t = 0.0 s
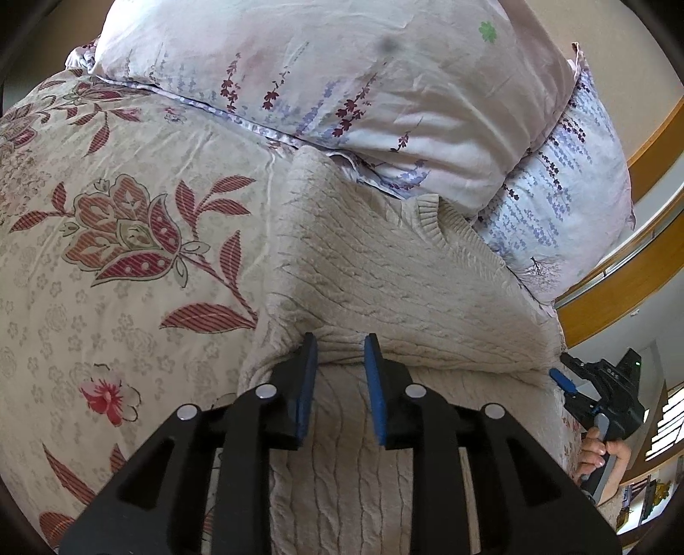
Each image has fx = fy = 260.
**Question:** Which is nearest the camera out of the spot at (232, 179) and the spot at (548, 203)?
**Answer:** Of the spot at (232, 179) and the spot at (548, 203), the lower depth value goes to the spot at (232, 179).

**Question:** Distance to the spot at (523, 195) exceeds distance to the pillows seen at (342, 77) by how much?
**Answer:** Seen from the camera, the spot at (523, 195) lies further off than the pillows seen at (342, 77) by about 0.156m.

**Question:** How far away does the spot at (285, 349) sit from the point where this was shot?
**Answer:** The estimated depth of the spot at (285, 349) from the camera is 0.109m.

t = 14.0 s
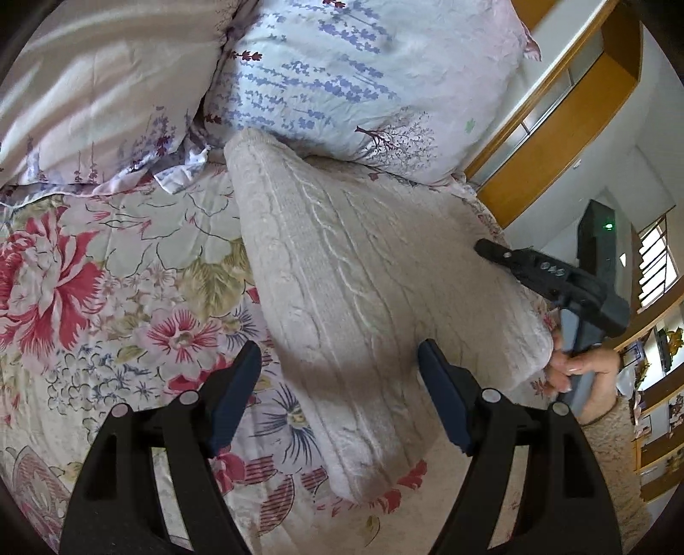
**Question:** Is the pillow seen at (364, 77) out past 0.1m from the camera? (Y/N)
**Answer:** Y

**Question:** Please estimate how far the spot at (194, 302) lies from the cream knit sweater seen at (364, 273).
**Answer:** A straight line from the spot at (194, 302) to the cream knit sweater seen at (364, 273) would be 0.102m long.

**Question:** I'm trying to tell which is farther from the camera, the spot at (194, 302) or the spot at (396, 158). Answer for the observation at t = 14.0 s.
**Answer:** In terms of distance to the camera, between the spot at (194, 302) and the spot at (396, 158) the larger belongs to the spot at (396, 158).

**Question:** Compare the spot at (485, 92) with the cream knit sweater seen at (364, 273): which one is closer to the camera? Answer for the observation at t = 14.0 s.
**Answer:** Between the spot at (485, 92) and the cream knit sweater seen at (364, 273), the one closer to the camera is the cream knit sweater seen at (364, 273).

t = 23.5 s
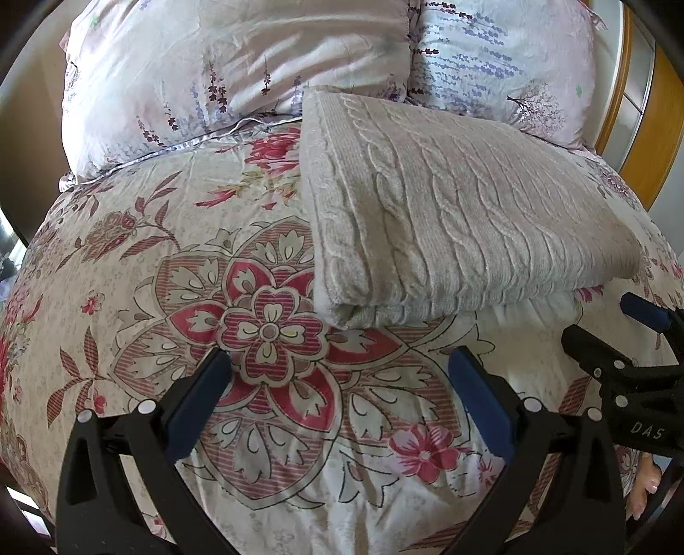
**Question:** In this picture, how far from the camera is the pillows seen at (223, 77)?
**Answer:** Looking through the camera, the pillows seen at (223, 77) is about 0.197m away.

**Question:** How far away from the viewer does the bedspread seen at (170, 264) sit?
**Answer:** The distance between the lens and the bedspread seen at (170, 264) is 0.149m.

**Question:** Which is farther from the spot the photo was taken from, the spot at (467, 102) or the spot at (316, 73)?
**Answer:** Comparing the spot at (316, 73) and the spot at (467, 102), the more distant object is the spot at (467, 102).

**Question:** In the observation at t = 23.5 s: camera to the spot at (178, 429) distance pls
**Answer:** The distance between the lens and the spot at (178, 429) is 0.061m.

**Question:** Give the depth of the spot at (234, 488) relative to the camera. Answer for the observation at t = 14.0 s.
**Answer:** From where the picture was taken, the spot at (234, 488) is about 0.095m away.

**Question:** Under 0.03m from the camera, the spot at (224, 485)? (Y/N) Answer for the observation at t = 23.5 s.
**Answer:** N

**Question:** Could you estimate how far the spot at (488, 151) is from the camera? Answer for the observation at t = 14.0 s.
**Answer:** The depth of the spot at (488, 151) is 0.622m.

